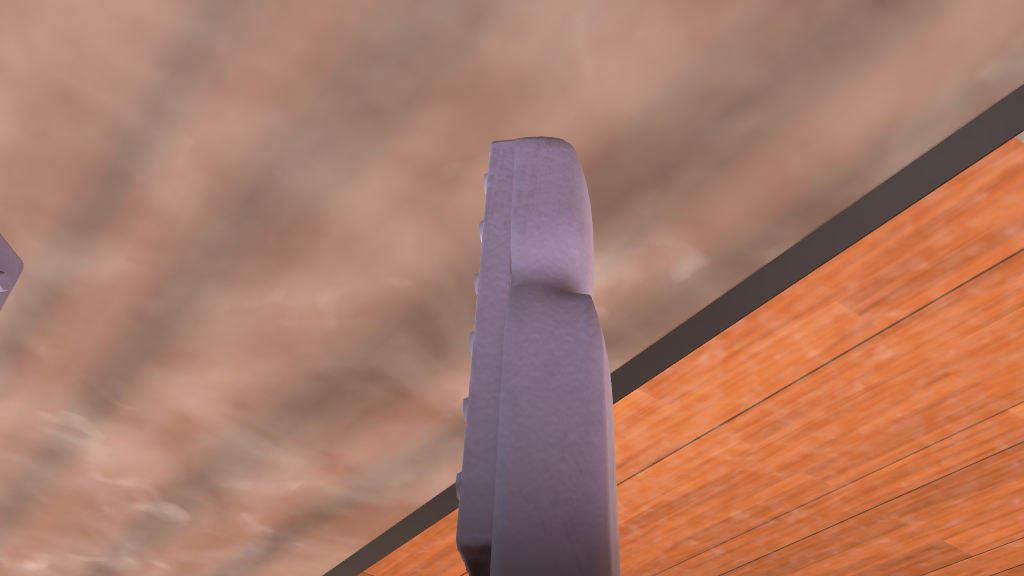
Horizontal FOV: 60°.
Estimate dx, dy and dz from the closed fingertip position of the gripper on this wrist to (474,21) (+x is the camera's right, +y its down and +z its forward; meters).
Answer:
(-0.006, -0.046, 0.080)

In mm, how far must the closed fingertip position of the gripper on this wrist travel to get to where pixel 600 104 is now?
103

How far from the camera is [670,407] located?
1.786 m

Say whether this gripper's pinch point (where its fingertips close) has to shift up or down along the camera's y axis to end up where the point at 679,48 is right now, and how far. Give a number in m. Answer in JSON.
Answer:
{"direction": "up", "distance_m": 0.041}

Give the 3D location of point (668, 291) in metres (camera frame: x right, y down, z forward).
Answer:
(0.046, 0.001, 0.263)

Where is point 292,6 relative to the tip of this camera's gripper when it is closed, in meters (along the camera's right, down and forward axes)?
(-0.046, -0.049, 0.079)

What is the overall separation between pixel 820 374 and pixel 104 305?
62.52 inches

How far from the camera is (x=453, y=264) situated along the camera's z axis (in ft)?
0.844

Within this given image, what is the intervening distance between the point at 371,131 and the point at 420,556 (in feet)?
7.367

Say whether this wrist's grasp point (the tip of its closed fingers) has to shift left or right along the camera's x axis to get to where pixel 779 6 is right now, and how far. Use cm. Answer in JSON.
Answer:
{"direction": "right", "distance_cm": 6.0}

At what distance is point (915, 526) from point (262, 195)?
2.219m

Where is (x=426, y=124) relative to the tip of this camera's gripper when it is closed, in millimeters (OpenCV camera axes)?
(-19, -27, 102)

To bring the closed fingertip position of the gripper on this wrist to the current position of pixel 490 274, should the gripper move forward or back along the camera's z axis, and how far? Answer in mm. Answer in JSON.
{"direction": "back", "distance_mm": 22}

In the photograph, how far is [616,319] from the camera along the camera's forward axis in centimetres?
27.3

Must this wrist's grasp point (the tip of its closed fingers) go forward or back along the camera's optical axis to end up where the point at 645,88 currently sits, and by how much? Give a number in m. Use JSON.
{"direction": "forward", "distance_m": 0.092}

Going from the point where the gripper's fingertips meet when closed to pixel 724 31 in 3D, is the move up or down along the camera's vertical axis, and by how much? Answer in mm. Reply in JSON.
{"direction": "up", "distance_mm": 44}

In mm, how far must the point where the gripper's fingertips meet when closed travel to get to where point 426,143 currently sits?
111

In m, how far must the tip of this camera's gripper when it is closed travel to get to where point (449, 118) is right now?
0.105

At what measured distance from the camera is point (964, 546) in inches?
85.92

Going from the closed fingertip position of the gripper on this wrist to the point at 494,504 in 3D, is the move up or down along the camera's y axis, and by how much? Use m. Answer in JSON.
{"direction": "down", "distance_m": 0.032}
